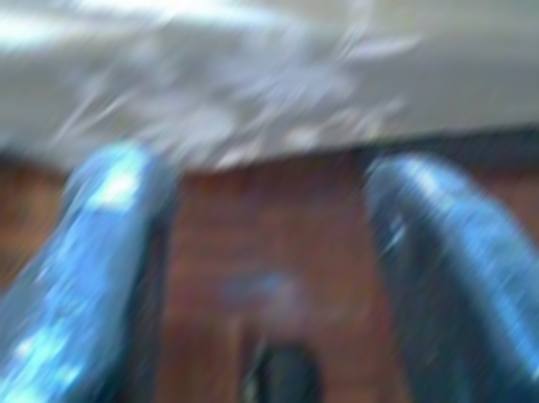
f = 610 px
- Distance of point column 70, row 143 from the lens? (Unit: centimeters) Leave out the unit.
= 42.7
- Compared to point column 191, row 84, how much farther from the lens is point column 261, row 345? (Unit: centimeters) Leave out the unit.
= 34.3
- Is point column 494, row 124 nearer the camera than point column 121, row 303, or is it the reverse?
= point column 121, row 303
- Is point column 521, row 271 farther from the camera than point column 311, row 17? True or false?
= false
